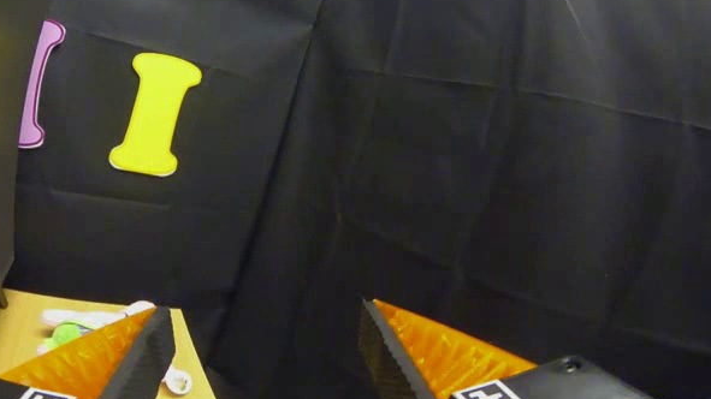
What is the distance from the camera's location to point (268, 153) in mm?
1013

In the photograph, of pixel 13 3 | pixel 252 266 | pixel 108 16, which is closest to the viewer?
pixel 13 3

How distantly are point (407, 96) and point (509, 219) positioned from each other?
0.364m

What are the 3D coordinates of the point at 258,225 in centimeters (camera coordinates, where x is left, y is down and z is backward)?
(27.3, 8.8, -107.4)

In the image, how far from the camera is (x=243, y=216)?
3.444 feet

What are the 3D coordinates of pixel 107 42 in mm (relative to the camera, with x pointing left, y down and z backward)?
(509, -364, -616)

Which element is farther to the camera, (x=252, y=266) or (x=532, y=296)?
(x=252, y=266)

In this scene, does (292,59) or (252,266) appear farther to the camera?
(252,266)

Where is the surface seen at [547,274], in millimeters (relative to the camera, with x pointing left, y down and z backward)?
(-345, 160, -616)

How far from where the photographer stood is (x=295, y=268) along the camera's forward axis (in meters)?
1.013

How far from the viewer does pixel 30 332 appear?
465 millimetres

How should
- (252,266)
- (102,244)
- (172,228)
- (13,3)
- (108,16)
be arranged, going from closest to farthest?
(13,3), (108,16), (102,244), (172,228), (252,266)

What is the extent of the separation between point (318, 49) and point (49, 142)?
0.725 meters

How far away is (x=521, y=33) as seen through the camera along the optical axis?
647 mm

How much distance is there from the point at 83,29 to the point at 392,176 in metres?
0.753

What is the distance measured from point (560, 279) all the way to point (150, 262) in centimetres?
94.6

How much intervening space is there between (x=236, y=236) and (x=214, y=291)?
225 mm

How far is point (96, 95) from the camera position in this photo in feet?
2.127

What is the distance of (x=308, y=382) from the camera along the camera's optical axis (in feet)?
3.121

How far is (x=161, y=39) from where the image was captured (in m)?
0.697

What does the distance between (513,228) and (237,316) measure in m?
0.873

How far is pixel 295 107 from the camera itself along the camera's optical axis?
0.991 metres

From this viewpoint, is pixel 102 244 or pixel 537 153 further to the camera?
pixel 102 244
